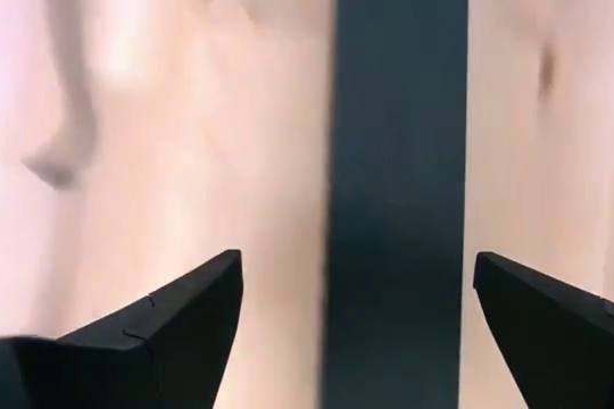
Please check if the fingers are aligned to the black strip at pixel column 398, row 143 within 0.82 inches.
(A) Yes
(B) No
B
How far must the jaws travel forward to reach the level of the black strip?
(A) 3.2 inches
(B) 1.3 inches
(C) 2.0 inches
A
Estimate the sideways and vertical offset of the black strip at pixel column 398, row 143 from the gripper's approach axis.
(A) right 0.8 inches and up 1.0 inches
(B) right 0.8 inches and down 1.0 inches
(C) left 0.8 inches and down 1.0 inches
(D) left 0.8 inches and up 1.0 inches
A
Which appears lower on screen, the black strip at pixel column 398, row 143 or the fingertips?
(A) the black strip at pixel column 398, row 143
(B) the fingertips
B
